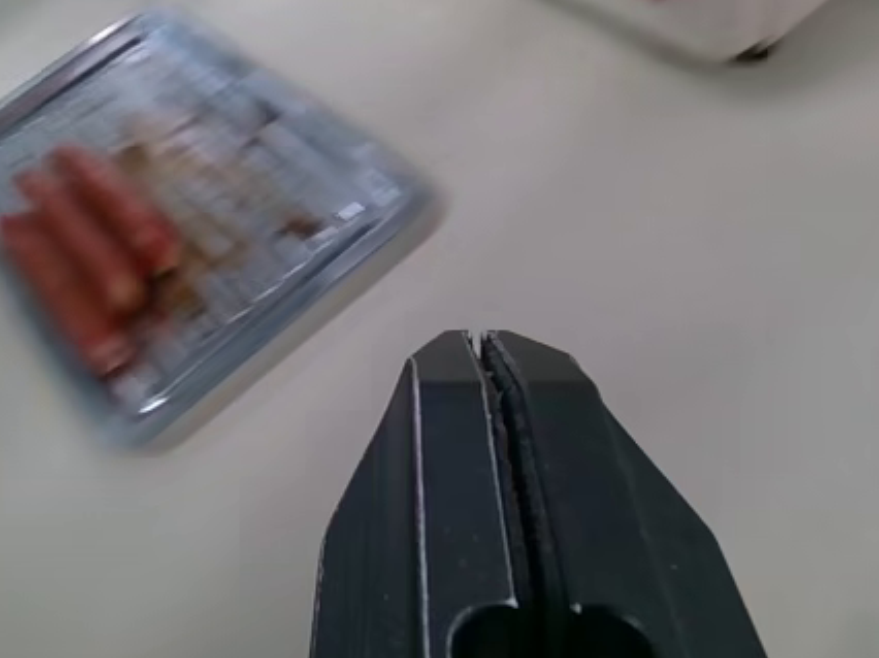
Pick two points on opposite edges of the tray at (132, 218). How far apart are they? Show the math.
Real size ≈ 14.4 cm
Opposite edges: (23, 310), (291, 86)
Size in the image = √((291 − 23)² + (310 − 86)²) = 349 px
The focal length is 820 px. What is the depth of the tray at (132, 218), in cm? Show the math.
Depth = focal length × real size ÷ size in the image = 820 × 14.4 ÷ 349 = 33.8 cm
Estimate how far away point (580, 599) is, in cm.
5.7
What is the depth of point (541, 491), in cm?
6.5
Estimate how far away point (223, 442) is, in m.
0.257
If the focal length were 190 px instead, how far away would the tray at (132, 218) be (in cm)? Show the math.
Depth = focal length × real size ÷ size in the image = 190 × 14.4 ÷ 349 = 7.8 cm
